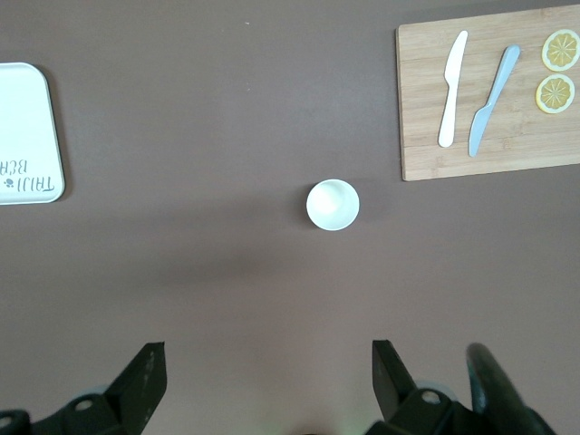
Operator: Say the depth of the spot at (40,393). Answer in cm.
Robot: 66 cm.
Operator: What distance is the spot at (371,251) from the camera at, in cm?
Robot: 61 cm.
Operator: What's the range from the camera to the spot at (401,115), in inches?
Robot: 22 in.
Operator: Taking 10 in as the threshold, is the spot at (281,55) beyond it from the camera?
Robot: Yes.
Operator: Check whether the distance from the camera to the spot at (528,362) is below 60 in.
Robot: Yes.
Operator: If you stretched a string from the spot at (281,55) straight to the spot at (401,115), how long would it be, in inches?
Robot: 8 in.
